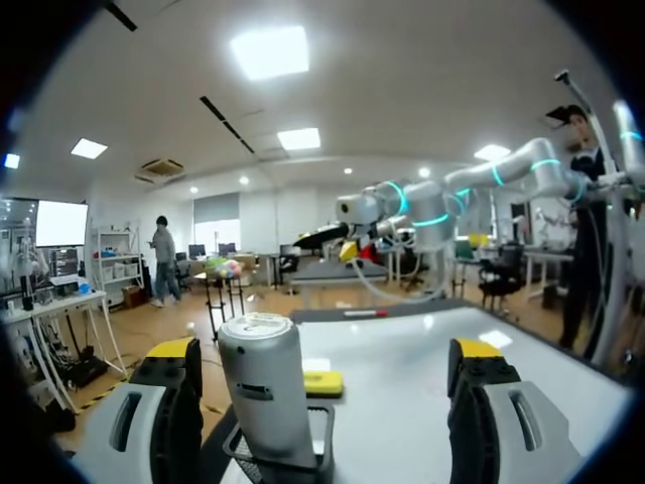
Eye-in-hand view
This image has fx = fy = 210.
(1) Is the spot at pixel 506,294 nearer the camera than the spot at pixel 266,146, or is it the reverse?
Solution: The spot at pixel 506,294.
(2) Is the spot at pixel 391,137 nearer the camera than the spot at pixel 299,207, or is it the reverse?
Solution: The spot at pixel 391,137.
(3) Is the spot at pixel 266,320 nearer the camera than the spot at pixel 336,267, or is it the reverse?
Solution: The spot at pixel 266,320.
